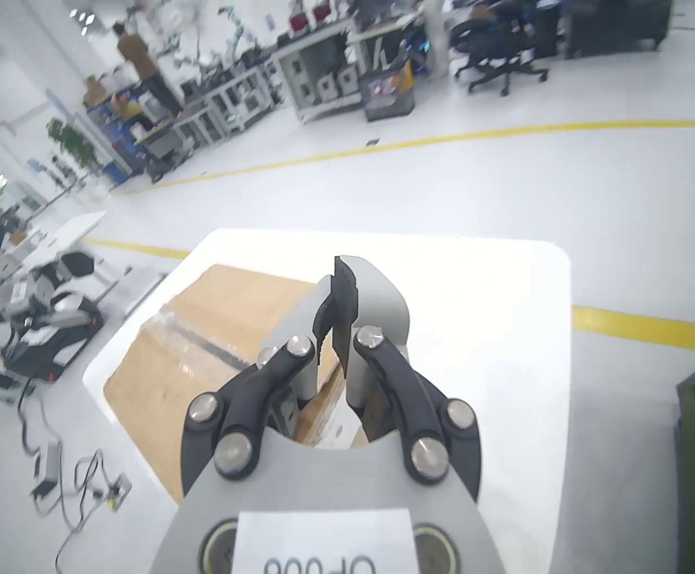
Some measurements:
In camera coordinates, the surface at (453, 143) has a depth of 1.89 meters.
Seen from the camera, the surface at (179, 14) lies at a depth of 4.16 meters.
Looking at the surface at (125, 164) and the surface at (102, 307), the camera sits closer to the surface at (102, 307).
